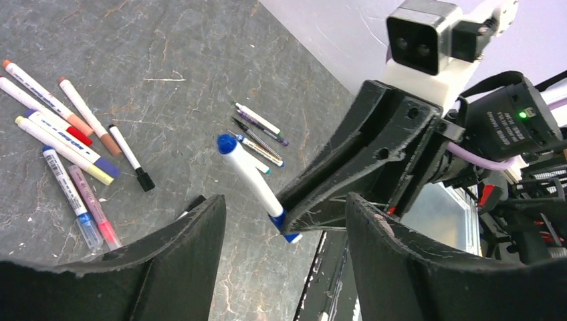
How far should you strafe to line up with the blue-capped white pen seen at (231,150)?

left: 0.024 meters

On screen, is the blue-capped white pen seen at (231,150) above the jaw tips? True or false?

true

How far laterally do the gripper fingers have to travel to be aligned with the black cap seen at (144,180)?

left: 0.192 meters

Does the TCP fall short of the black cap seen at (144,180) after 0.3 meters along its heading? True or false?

false

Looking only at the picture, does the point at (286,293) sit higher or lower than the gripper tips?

lower

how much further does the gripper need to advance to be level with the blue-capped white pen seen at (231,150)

0.009 meters

